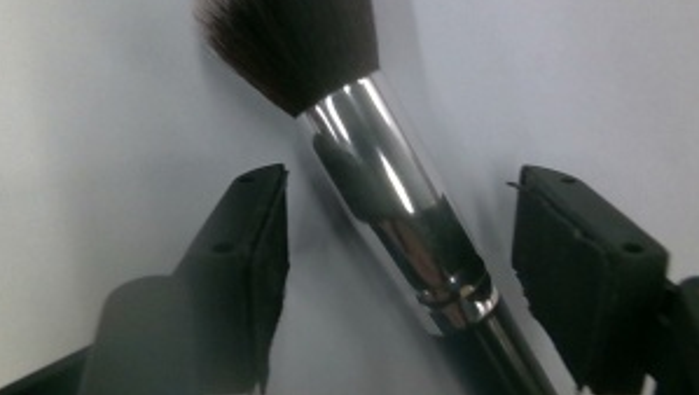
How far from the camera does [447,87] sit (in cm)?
10.8

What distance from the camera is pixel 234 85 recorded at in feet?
0.355

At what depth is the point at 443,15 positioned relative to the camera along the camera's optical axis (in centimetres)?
10.6

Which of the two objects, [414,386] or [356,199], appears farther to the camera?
[414,386]

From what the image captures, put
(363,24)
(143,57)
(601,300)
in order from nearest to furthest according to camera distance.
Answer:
1. (601,300)
2. (363,24)
3. (143,57)

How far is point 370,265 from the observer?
113mm

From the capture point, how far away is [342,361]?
0.116m

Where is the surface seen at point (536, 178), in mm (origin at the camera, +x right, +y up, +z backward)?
(32, 3, -85)

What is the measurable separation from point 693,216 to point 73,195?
0.450ft

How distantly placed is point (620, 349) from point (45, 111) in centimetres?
11.6

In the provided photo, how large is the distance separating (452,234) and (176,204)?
0.059 m

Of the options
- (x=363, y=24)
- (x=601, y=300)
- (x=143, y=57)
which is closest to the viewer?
(x=601, y=300)

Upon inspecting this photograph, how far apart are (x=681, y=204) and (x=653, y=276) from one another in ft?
0.196

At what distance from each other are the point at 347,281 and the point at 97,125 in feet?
0.210

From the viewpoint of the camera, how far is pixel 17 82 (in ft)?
0.355

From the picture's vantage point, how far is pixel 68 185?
111 mm

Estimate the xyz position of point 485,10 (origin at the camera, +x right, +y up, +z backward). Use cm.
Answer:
(2.9, 4.0, -10.6)

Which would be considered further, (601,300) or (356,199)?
(356,199)

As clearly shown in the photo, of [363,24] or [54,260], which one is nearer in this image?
[363,24]

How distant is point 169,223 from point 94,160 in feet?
0.069

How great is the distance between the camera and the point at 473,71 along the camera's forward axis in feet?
0.354

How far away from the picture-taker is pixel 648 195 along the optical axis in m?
0.111

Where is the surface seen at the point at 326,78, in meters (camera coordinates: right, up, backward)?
(-0.004, 0.021, -0.087)
